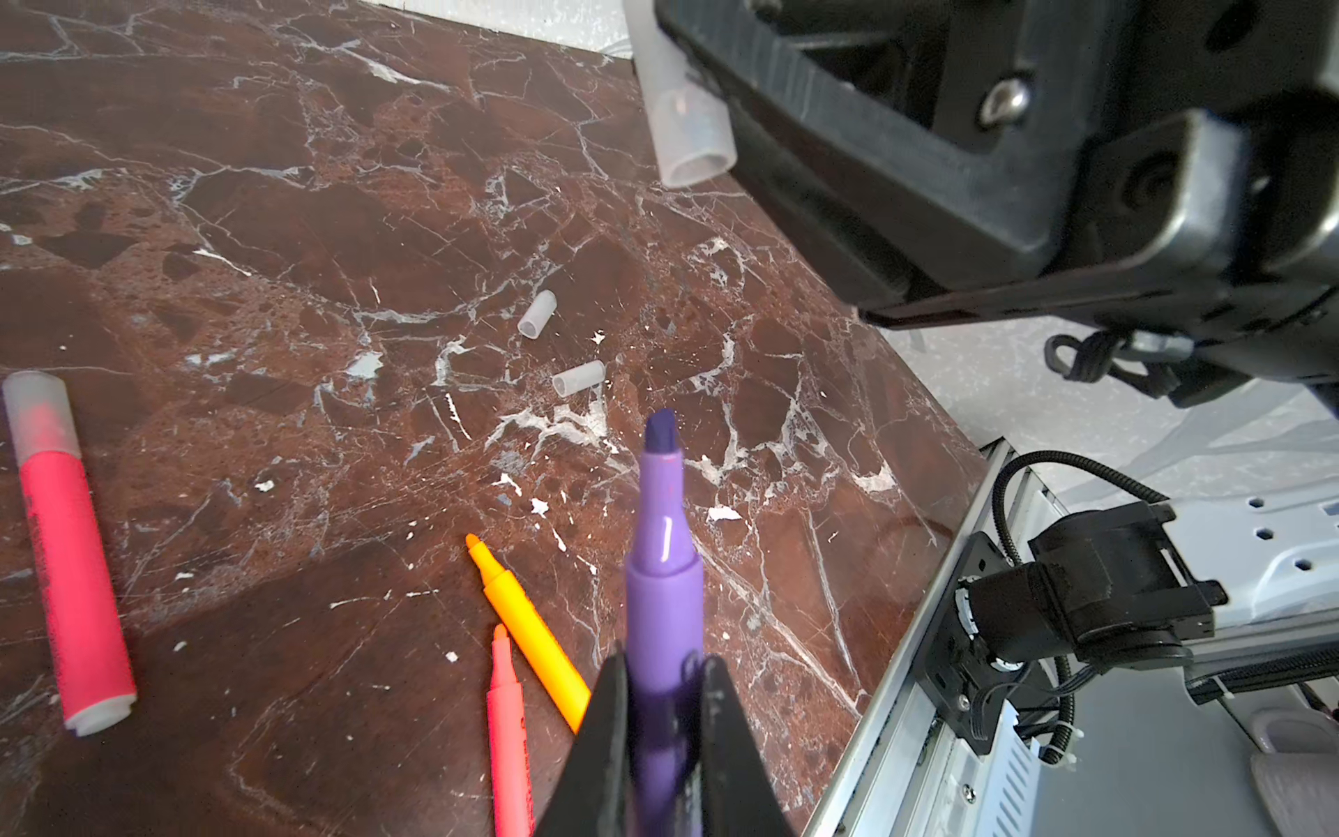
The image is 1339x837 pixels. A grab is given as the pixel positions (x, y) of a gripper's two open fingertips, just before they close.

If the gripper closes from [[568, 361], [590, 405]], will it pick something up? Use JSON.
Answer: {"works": true}

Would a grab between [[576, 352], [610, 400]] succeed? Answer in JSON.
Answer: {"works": true}

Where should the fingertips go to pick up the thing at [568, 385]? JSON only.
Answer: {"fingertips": [[568, 361], [593, 403]]}

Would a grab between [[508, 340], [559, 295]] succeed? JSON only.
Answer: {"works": true}

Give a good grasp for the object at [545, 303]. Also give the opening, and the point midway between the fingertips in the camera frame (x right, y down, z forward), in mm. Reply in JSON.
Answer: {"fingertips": [[515, 303], [559, 331]], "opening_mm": 36, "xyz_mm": [-94, -67, 343]}

